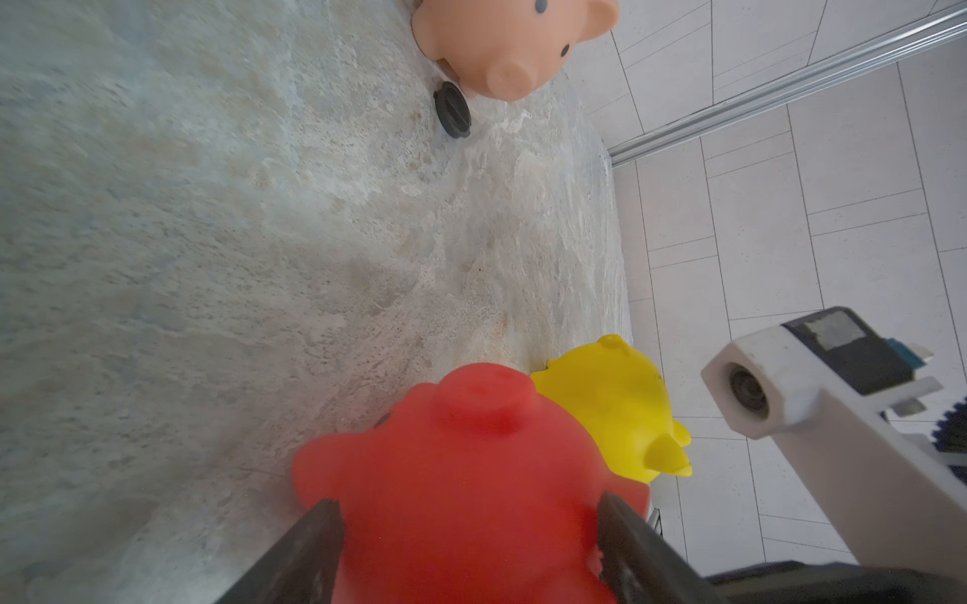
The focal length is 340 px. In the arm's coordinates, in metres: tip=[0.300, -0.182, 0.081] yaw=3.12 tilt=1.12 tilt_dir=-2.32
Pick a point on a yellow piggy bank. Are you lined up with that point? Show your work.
Yellow piggy bank: at (612, 403)
Going straight down, the gripper lands at: (468, 508)
Error right in the picture ≈ 0.191 m
Error up in the picture ≈ 0.032 m
Picture right, in the arm's axes = (cos(yaw), sin(yaw)) = (cos(3.12), sin(3.12)) = (-1.000, 0.022)
Picture up, in the arm's axes = (-sin(yaw), cos(yaw)) = (-0.022, -1.000)
Move = error right · picture right + error up · picture up = 0.191 · (-1.000, 0.022) + 0.032 · (-0.022, -1.000) = (-0.192, -0.028) m
New position = tip + move = (0.300, -0.182) + (-0.192, -0.028) = (0.108, -0.210) m
Length of the move = √((-0.192)² + (-0.028)²) = 0.194 m
Lined up (within 0.02 m)? 0.194 ≥ 0.02, so no
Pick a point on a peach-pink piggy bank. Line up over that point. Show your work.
Peach-pink piggy bank: at (502, 36)
Going straight down, the gripper lands at: (468, 508)
Error right in the picture ≈ 0.045 m
Error up in the picture ≈ 0.220 m
Picture right, in the arm's axes = (cos(yaw), sin(yaw)) = (cos(3.12), sin(3.12)) = (-1.000, 0.022)
Picture up, in the arm's axes = (-sin(yaw), cos(yaw)) = (-0.022, -1.000)
Move = error right · picture right + error up · picture up = 0.045 · (-1.000, 0.022) + 0.220 · (-0.022, -1.000) = (-0.050, -0.219) m
New position = tip + move = (0.300, -0.182) + (-0.050, -0.219) = (0.250, -0.401) m
Length of the move = √((-0.050)² + (-0.219)²) = 0.225 m
Lined up to begin with (within 0.02 m)? 0.225 ≥ 0.02, so no
